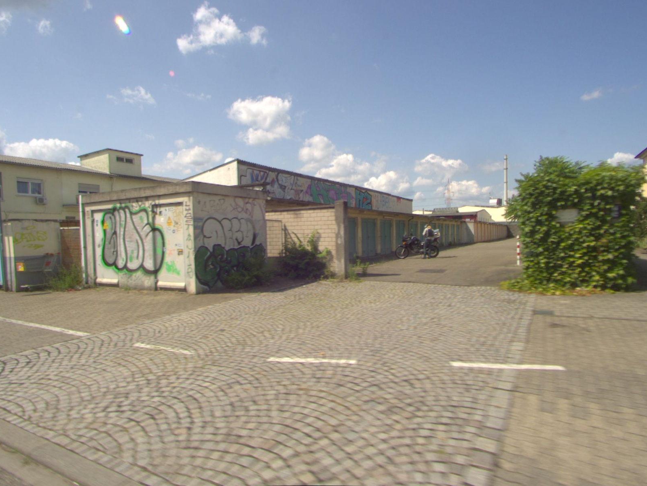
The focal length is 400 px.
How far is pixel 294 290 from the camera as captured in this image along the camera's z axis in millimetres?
10297

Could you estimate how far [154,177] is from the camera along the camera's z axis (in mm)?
44730

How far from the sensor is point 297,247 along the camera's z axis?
12893 mm

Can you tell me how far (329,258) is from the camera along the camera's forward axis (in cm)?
1239

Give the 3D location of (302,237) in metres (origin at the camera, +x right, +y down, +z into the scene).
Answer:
(-0.68, -0.18, 12.84)

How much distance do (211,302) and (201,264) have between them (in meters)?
1.54

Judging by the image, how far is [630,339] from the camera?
543 cm

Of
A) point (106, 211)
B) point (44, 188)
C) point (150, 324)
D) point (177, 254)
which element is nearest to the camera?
point (150, 324)

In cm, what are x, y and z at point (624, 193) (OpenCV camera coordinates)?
(636, -99, 865)

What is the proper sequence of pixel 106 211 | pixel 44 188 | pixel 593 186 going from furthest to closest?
pixel 44 188 > pixel 106 211 > pixel 593 186

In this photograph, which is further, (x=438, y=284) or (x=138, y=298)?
(x=438, y=284)

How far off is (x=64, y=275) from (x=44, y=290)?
2.28ft

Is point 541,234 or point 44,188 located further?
point 44,188

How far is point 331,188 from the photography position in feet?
92.8

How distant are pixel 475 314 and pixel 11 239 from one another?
12777 millimetres

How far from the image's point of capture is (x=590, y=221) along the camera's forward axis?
8.93m

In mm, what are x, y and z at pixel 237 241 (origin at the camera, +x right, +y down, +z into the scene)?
(-2403, -24, 11039)

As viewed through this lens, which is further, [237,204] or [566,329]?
[237,204]

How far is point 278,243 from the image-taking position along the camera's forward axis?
13255mm

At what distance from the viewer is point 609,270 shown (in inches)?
348

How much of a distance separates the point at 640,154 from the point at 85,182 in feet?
148

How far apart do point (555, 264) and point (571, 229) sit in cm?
83

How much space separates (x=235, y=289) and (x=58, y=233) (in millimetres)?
6756
